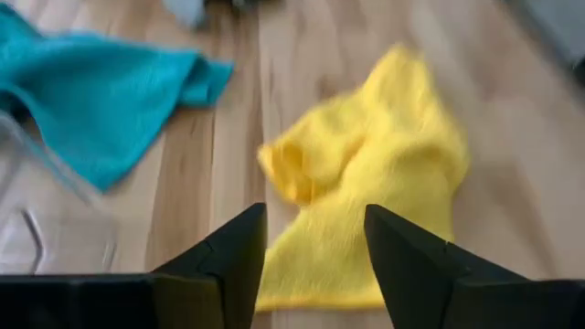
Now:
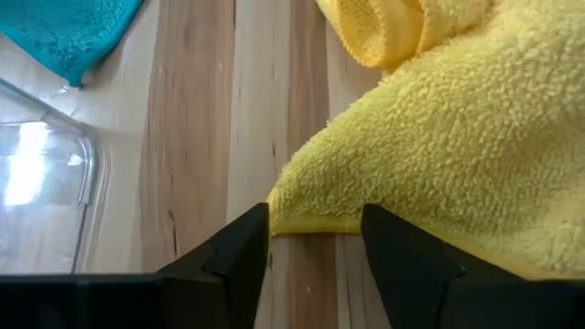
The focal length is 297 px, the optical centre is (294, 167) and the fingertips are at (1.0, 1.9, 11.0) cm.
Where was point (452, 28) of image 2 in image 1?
[324, 186]
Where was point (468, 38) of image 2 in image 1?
[333, 193]
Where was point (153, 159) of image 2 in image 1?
[156, 240]
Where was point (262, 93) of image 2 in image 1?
[229, 204]
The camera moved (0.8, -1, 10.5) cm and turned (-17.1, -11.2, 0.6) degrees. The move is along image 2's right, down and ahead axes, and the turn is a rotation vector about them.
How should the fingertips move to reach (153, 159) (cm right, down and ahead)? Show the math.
In image 1: (156, 240)
Lens distortion: small
With the camera's turn undone = (156, 240) rotated by (17.1, 11.2, -0.6) degrees = (225, 149)
Disparity in x = 225 - 153 = 72 px
Pixels from centre = 225 - 294 = -69 px
Depth = (focal length * move right - pixels from centre * move ahead) / disparity = (297 * 0.8 - (-69) * 10.5) / 72 = (237.6 - (-724.5)) / 72 = 962.1 / 72 = 13.4 cm
Right of the camera = (x - centre x) * depth / focal length = (153 - 294) * 13.4 / 297 = -6.4 cm
Down from the camera = (y - centre y) * depth / focal length = (159 - 167) * 13.4 / 297 = -0.4 cm
Offset = (right, down, depth) - fingertips = (-6.4, -0.4, 13.4) - (1.0, 1.9, 11.0) = (-7.4, -2.3, 2.4) cm
Is that point where the fingertips would close? no
